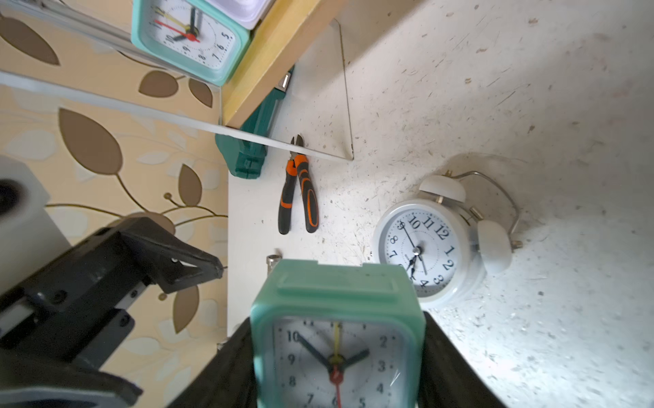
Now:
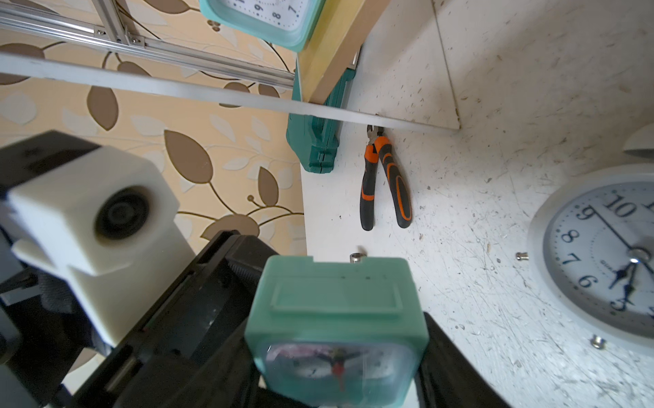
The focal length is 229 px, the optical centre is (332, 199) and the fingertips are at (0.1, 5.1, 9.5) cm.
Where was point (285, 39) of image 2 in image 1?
[209, 75]
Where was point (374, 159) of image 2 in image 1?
[294, 173]
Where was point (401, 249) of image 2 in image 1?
[309, 251]
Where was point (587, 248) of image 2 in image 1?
[400, 247]
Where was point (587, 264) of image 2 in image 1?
[399, 256]
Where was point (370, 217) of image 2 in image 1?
[287, 222]
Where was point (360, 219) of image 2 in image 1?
[278, 224]
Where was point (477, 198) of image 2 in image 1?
[359, 212]
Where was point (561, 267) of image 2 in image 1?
[389, 259]
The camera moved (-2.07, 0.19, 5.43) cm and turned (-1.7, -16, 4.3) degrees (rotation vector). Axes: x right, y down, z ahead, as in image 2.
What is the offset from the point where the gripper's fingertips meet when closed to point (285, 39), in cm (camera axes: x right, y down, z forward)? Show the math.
Match in image 1: (209, 75)
Lens distortion: small
With the camera's turn undone = (209, 75) rotated by (1.7, 16, -4.3) degrees = (273, 86)
Parallax in y = 86 − 39 = 47 px
Pixels from centre = 86 − 199 = -113 px
Depth = (focal length × move down − pixels from centre × move ahead) ÷ parallax = (229 × 0.19 − (-113) × 5.43) ÷ 47 = (43.51 − (-613.59)) ÷ 47 = 657.1 ÷ 47 = 14.0 cm
Right of the camera ≈ -2.9 cm
Down from the camera ≈ -9.1 cm
Offset = (right, down, depth) − fingertips = (-2.9, -9.1, 14.0) − (0.1, 5.1, 9.5) = (-3.0, -14.2, 4.5) cm
Would closing now pinch that exact spot? no
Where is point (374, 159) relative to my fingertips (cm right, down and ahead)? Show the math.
Match in image 1: (294, 173)
Lens distortion: small
With the camera's turn undone = (294, 173) rotated by (1.7, 16, -4.3) degrees = (356, 167)
Parallax in x = 356 − 374 = -18 px
Pixels from centre = 356 − 332 = 24 px
Depth = (focal length × move right − pixels from centre × move ahead) ÷ parallax = (229 × (-2.07) − 24 × 5.43) ÷ (-18) = (-474.03 − 130.32) ÷ (-18) = -604.35 ÷ (-18) = 33.6 cm
Right of the camera ≈ 6.2 cm
Down from the camera ≈ -5.6 cm
Offset = (right, down, depth) − fingertips = (6.2, -5.6, 33.6) − (0.1, 5.1, 9.5) = (6.1, -10.7, 24.1) cm
Would closing now pinch that exact spot? no
